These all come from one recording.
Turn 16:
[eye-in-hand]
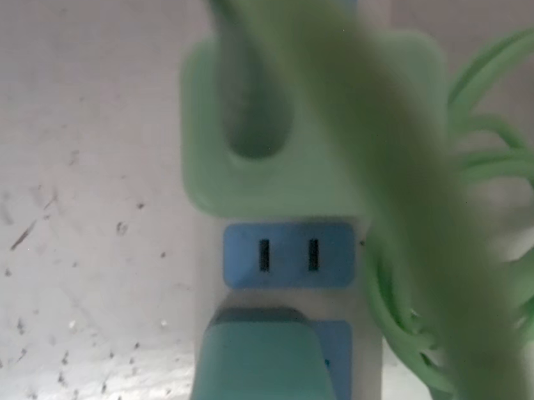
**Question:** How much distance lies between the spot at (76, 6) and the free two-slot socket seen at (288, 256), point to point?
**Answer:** That's roughly 97 millimetres.

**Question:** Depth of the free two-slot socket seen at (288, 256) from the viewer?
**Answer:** It's about 109 millimetres away.

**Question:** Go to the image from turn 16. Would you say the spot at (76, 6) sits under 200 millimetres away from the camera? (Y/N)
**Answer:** Y

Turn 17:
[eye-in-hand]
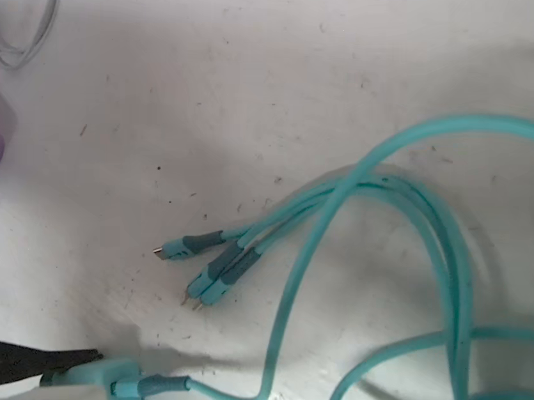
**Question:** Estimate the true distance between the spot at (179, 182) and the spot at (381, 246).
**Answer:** Straight line: 103 millimetres.

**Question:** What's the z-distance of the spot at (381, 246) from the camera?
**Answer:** The spot at (381, 246) sits about 160 millimetres away.

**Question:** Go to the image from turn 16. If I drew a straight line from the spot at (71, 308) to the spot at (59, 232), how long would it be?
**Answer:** ~24 millimetres

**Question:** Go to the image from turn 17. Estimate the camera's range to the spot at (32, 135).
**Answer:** 282 millimetres or so.

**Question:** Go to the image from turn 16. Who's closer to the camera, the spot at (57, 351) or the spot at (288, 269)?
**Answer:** Should be the spot at (288, 269).

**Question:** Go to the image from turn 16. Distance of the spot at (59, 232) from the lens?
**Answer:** Around 137 millimetres.

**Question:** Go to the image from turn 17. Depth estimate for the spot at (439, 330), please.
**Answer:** Depth: 147 millimetres.

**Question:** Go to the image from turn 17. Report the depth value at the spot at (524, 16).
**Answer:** Close to 145 millimetres.

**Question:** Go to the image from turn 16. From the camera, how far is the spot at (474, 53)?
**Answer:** That's 136 millimetres.

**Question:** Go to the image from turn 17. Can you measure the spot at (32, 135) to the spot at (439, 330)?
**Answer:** Looks like 265 millimetres.

